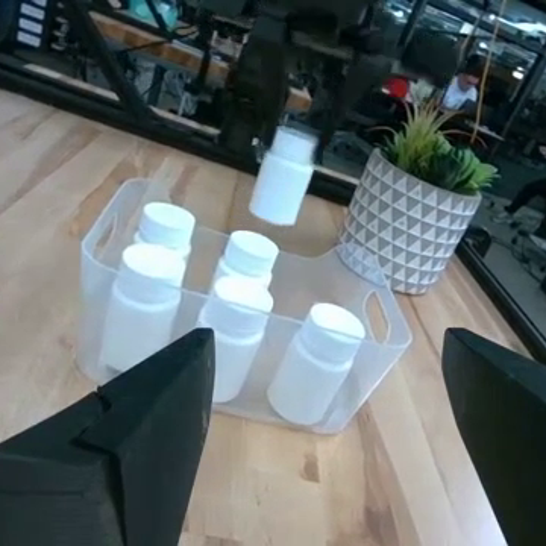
To make the potted plant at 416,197 as far from the camera as the cap at 332,331, which way would the potted plant need to move, toward the camera or away from the camera? toward the camera
Which direction, right or left from the camera's perspective, does the potted plant travel if someone pushes it directly toward the cap at 332,331? left
Suppose two grippers wait at opposite side edges of the image. Which one, right or left, has the shorter reach to the potted plant? right
If the items were listed from top to bottom as they appear in the image, would the cap at 332,331 come after the potted plant? yes
